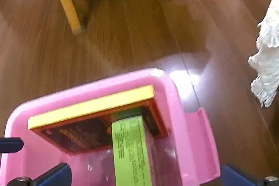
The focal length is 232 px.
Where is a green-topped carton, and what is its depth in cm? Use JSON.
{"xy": [133, 167], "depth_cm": 25.4}
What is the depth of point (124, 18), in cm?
85.8
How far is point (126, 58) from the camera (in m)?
0.74
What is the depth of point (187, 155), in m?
0.21
